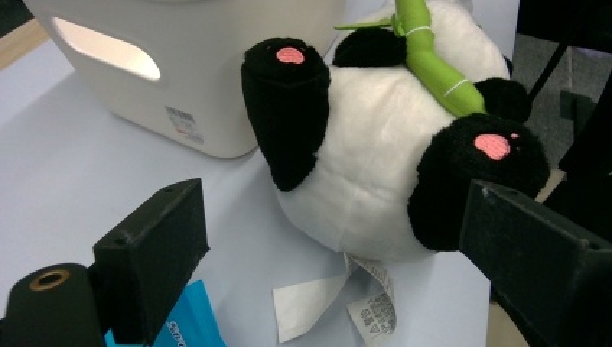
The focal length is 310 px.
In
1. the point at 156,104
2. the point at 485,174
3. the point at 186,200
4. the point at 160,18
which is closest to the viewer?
the point at 186,200

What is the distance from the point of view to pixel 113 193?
25.7 cm

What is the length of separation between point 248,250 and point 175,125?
115 mm

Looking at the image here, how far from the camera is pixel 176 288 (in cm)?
8.1

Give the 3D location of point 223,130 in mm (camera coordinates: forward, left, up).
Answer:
(235, 63, 32)

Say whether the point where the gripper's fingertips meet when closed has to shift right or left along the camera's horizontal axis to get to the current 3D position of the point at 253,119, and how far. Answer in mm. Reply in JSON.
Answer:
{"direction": "left", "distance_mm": 38}

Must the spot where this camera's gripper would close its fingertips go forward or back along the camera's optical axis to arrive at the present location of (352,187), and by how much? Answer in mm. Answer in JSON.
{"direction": "forward", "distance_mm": 52}

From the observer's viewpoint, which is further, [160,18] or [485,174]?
[160,18]

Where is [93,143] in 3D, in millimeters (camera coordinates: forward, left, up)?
(283, 194, 27)

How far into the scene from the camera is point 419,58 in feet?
0.576

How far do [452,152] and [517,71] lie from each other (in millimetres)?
1635

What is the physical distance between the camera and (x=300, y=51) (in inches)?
6.29

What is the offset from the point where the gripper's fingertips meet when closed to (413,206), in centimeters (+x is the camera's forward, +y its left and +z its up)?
(4.2, -4.4, -0.9)

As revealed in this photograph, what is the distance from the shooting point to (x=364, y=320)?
8.26 inches

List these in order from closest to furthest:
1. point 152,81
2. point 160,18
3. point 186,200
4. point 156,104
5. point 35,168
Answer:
1. point 186,200
2. point 160,18
3. point 152,81
4. point 156,104
5. point 35,168

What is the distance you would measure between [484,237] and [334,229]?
0.323ft

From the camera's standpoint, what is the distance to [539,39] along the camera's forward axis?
5.075ft

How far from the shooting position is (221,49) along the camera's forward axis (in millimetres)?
173

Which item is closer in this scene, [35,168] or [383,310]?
[383,310]

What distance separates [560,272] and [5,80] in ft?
1.525

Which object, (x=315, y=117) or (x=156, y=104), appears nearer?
(x=315, y=117)

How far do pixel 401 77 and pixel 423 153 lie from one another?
0.050 meters

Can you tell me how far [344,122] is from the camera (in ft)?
0.542

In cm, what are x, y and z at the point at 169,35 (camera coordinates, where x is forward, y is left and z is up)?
(16.9, 7.4, 7.5)

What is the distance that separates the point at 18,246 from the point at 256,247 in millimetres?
176

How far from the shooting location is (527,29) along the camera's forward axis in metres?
1.247

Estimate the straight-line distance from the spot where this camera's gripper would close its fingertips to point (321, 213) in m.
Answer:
0.068
